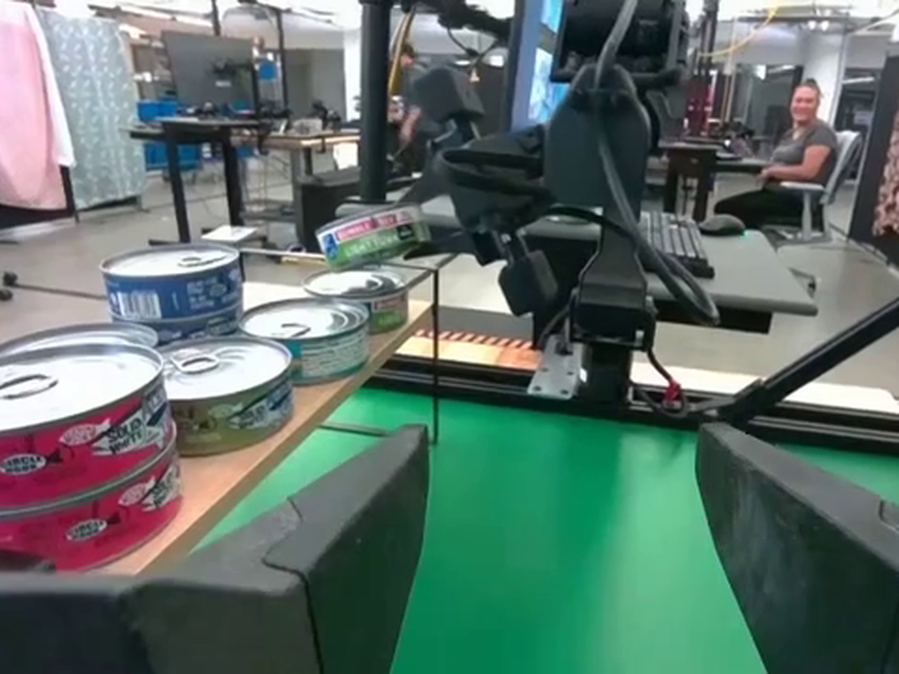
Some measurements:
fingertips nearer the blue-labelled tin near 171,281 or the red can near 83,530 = the red can
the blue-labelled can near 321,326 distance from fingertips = 318 mm
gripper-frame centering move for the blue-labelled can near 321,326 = left 135 mm, down 70 mm
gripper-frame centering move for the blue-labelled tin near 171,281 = left 225 mm, down 38 mm
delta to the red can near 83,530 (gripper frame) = left 167 mm, down 84 mm, forward 86 mm
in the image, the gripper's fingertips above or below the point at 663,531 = above
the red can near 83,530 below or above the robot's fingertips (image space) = below
